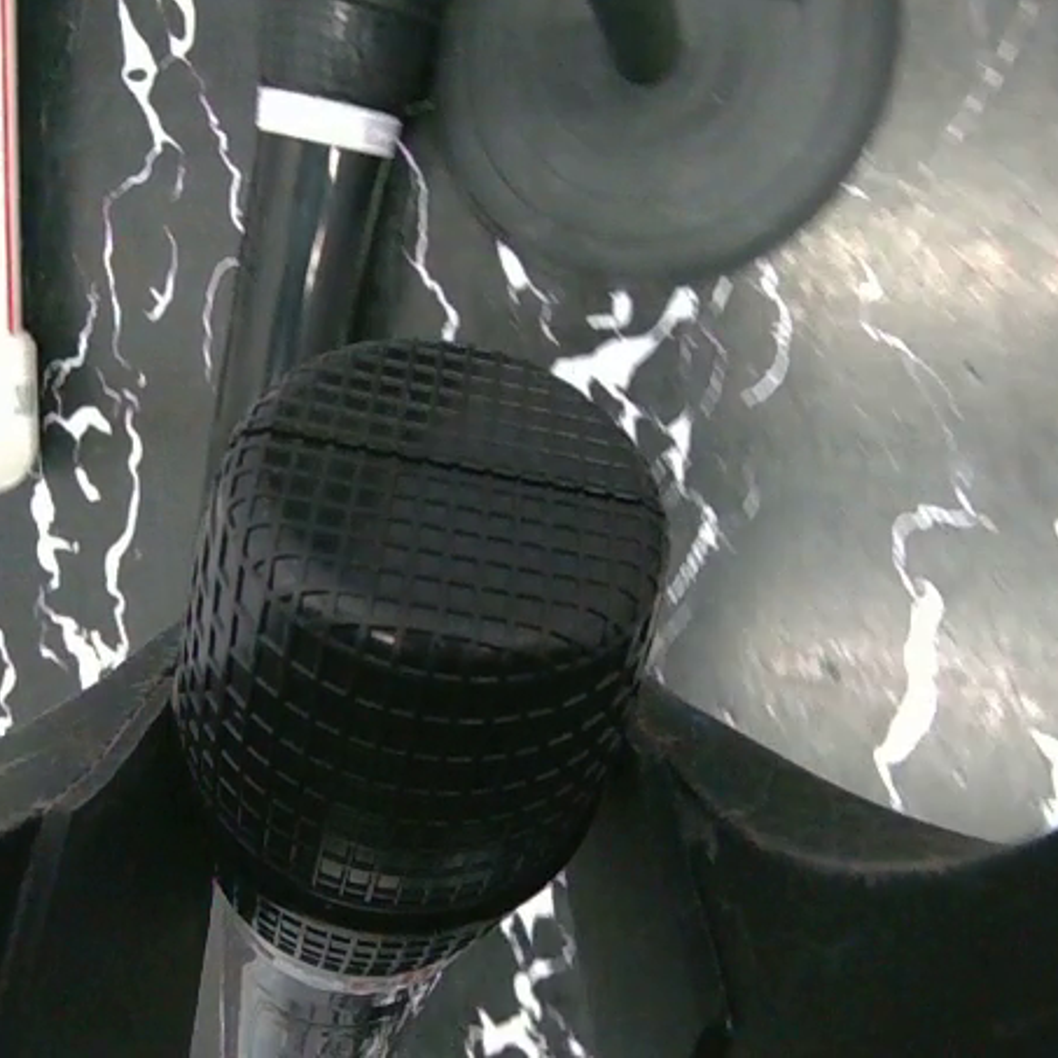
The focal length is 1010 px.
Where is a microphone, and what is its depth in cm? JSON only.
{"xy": [428, 568], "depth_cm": 8.0}
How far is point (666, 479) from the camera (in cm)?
27.3
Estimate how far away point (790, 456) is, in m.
0.263
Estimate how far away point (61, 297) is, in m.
0.319
